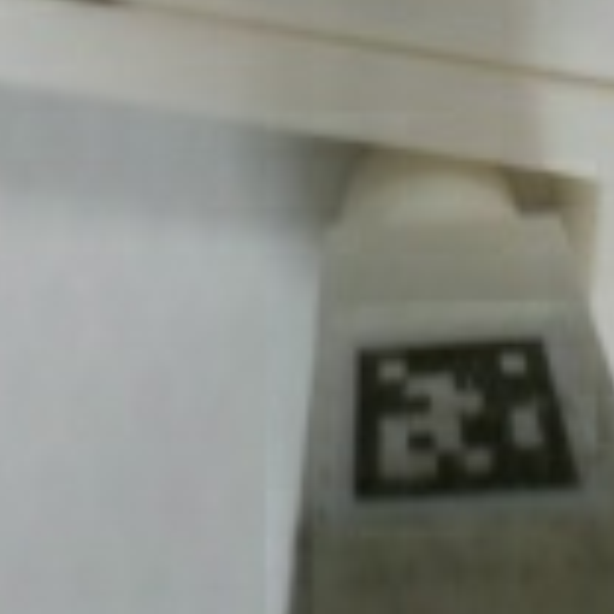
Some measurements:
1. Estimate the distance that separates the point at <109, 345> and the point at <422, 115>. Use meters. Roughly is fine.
0.06 metres.
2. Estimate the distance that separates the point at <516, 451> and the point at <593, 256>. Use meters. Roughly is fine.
0.05 metres.
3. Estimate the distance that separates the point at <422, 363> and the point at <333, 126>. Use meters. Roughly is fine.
0.03 metres.
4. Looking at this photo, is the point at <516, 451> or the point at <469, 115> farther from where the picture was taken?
The point at <469, 115>.
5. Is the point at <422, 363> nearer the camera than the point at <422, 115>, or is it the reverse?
The point at <422, 363>.
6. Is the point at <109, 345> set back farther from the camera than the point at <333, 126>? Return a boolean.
True
